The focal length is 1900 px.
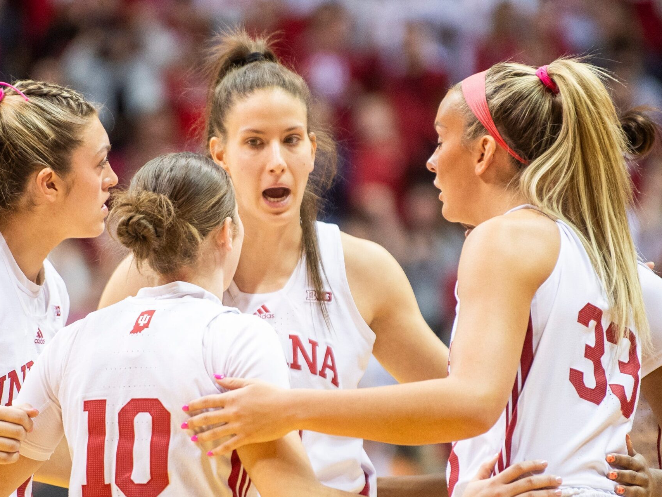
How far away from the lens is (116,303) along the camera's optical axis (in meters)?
5.07

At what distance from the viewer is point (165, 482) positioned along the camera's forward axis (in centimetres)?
447

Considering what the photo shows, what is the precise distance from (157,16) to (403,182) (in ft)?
12.3

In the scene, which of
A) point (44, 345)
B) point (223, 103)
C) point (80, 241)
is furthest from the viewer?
point (80, 241)

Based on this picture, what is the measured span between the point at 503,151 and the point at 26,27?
47.4 ft

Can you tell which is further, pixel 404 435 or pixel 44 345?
pixel 44 345

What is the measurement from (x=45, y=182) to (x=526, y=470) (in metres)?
1.97

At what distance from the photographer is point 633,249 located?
5108 millimetres

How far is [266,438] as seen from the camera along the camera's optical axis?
4.44 metres

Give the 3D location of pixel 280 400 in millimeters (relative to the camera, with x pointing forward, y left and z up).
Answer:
(4409, 116, -352)

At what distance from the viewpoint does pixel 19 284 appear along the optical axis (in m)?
5.80

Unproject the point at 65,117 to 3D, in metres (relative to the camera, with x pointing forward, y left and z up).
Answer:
(5.90, 0.83, 0.41)

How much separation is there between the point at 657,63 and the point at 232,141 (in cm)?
1373

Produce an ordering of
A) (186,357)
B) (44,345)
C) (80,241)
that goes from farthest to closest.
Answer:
(80,241)
(44,345)
(186,357)

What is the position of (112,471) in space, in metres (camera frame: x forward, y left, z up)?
(4.51, 0.52, -0.53)

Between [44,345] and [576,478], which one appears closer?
[576,478]

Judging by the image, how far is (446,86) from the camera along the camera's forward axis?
18.0m

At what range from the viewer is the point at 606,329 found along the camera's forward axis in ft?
15.8

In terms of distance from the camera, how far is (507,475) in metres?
4.60

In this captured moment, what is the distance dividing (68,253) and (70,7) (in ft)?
12.7

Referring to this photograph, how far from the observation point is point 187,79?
55.8 feet

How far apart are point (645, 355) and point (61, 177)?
186cm
